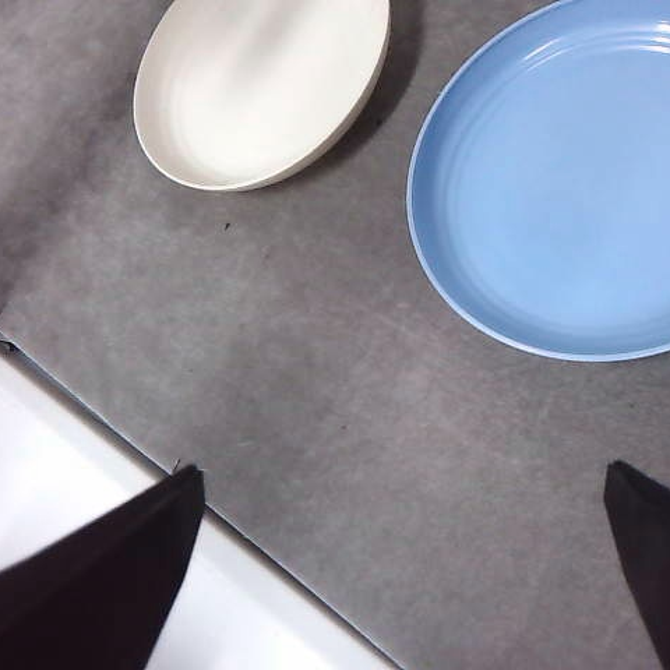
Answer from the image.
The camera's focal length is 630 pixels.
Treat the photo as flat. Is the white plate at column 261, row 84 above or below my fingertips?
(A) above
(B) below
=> A
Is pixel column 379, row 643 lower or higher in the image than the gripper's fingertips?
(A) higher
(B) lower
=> B
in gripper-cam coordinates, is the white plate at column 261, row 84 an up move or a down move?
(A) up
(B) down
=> A
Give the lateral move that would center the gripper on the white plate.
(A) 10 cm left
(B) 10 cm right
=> A
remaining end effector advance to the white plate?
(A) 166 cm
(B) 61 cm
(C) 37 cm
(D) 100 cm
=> C
